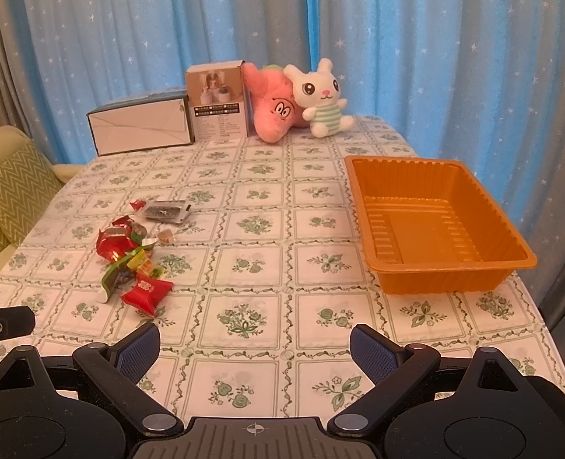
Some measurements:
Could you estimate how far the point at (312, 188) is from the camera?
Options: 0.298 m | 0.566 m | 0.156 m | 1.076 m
0.566 m
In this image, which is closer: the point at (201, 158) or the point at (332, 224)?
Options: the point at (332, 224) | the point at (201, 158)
the point at (332, 224)
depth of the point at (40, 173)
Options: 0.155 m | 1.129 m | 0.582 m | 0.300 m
1.129 m
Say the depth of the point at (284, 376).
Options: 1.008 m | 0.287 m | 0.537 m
0.287 m
